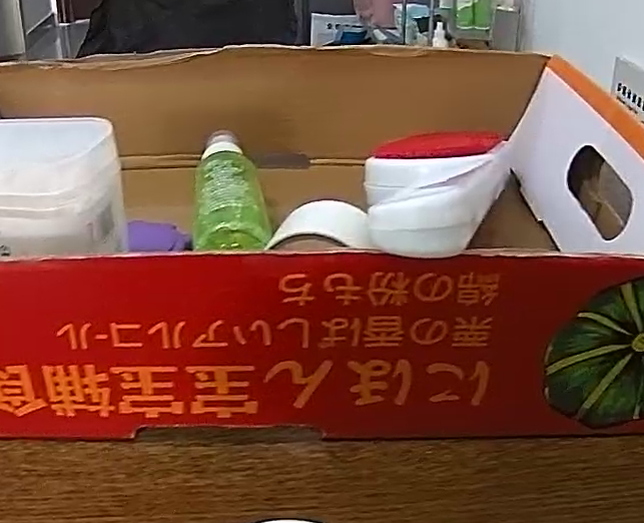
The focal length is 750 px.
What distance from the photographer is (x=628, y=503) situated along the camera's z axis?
8.17 inches

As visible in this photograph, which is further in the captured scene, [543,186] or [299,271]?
[543,186]

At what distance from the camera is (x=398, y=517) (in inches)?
8.02

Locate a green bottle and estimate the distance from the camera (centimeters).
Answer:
(229, 190), 31.2 centimeters

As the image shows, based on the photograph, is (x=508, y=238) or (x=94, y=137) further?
(x=508, y=238)

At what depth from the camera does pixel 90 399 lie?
215 mm

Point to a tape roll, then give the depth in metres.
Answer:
[323,225], 0.258 metres

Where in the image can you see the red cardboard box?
(247, 351)

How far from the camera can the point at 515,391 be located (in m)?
0.219

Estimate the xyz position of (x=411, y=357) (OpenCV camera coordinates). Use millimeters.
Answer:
(25, 27, 210)

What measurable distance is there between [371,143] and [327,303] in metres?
0.229

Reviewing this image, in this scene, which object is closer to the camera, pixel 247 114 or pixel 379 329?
pixel 379 329

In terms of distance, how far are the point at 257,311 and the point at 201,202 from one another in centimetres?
12.3

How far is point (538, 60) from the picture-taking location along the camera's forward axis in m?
0.392

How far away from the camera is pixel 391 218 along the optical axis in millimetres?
183

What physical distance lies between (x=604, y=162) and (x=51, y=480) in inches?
10.16

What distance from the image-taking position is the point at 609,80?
1.437 m

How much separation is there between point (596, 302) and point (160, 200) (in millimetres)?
244

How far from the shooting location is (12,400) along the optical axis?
215 millimetres

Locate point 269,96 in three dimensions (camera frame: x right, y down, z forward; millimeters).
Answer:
(-27, -89, 399)

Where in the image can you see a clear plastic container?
(22, 190)
